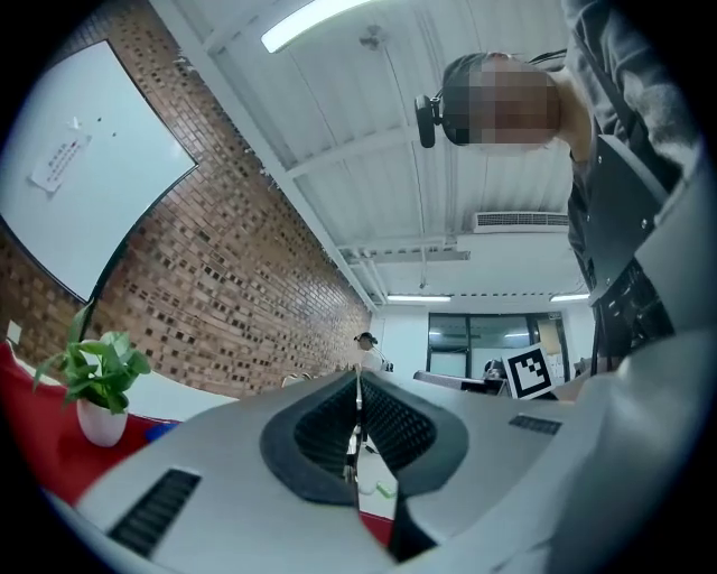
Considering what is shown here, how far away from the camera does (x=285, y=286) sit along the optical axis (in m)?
2.12

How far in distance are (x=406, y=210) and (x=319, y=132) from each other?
5.696 feet

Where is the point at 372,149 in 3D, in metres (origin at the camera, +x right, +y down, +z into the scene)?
(0.152, -1.595, 1.709)

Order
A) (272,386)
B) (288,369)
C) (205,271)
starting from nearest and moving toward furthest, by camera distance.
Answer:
(205,271), (272,386), (288,369)

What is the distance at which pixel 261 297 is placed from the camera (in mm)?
1773

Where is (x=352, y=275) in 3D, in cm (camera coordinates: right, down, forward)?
(-17.0, -20.1, 390.8)

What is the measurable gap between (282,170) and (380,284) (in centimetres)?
318.7

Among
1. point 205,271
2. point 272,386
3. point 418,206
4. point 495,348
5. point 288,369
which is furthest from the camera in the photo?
point 495,348

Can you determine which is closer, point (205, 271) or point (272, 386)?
point (205, 271)

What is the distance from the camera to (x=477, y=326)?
4.65m

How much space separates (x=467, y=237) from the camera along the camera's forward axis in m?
2.31

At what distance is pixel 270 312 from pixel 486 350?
563.4cm

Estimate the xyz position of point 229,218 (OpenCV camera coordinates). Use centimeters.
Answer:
(-128.9, -65.1, 137.6)

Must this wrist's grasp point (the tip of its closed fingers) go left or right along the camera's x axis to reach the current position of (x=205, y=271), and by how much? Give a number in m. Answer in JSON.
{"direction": "left", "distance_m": 1.361}

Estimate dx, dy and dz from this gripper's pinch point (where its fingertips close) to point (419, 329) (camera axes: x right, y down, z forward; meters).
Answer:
(1.825, 1.333, 4.850)

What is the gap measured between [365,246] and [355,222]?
487mm

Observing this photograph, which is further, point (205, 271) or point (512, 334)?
point (512, 334)

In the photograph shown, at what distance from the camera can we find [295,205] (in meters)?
2.28

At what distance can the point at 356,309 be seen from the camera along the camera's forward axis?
4.36 metres

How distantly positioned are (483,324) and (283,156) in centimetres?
653.3

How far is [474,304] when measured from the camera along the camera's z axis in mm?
4623

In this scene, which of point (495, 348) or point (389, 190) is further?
point (495, 348)

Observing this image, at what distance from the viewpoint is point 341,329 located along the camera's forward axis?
354.3 cm

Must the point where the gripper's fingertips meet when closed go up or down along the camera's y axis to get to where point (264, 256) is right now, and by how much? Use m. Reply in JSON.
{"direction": "up", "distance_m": 0.377}

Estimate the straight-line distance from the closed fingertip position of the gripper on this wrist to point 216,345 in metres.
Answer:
1.83

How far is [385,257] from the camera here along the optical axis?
3.77 metres

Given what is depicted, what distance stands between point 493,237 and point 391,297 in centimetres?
304.0
